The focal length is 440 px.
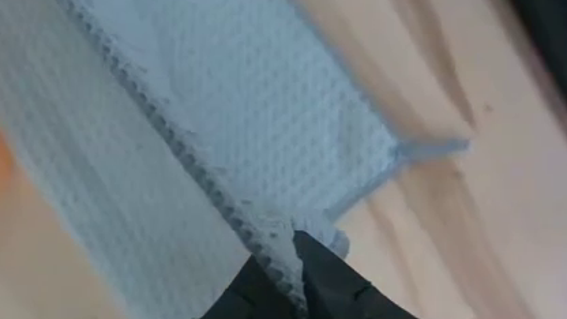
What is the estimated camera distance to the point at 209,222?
0.218 m

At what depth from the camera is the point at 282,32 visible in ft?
0.746

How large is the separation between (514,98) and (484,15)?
1.80 inches

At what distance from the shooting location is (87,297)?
0.224m

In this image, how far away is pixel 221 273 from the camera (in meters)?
0.220

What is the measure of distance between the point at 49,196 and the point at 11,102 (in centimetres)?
5.1

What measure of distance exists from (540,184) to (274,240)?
20.2cm

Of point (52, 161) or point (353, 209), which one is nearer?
point (52, 161)

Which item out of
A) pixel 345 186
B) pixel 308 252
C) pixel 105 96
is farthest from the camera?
pixel 345 186

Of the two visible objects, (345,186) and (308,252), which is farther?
(345,186)

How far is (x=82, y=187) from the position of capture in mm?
213

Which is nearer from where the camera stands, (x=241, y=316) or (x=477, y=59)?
(x=241, y=316)

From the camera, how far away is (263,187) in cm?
22.7

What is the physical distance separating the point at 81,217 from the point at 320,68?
144 millimetres

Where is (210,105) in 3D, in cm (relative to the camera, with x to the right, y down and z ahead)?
(-3.8, -2.7, 22.4)

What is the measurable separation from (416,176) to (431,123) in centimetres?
2.9

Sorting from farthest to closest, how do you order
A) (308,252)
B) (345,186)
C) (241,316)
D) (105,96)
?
(345,186) > (105,96) > (308,252) > (241,316)

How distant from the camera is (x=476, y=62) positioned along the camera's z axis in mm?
240

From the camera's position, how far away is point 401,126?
9.37 inches

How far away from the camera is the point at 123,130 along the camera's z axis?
8.35 inches

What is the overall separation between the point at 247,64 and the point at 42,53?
102 millimetres

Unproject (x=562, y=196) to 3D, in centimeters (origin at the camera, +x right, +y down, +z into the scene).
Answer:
(14.6, 2.0, 24.8)

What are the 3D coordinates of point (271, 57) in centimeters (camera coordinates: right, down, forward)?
(-0.7, -5.1, 22.7)
